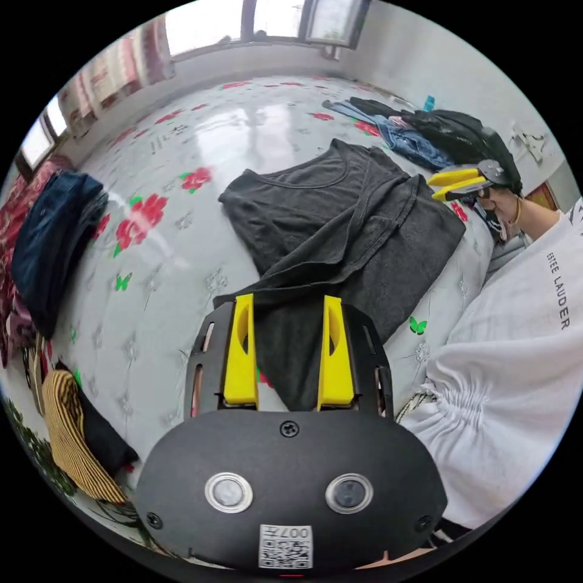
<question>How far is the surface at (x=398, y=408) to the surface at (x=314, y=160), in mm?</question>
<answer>486 mm.</answer>
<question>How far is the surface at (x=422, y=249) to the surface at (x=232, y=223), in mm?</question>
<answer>334 mm.</answer>
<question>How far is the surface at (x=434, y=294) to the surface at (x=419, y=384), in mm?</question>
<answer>155 mm.</answer>
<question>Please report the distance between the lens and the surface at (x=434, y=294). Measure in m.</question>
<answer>0.239 m.</answer>
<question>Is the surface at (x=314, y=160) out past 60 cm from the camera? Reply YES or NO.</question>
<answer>NO.</answer>
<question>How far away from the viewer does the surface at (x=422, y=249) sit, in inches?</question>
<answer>10.0 in.</answer>
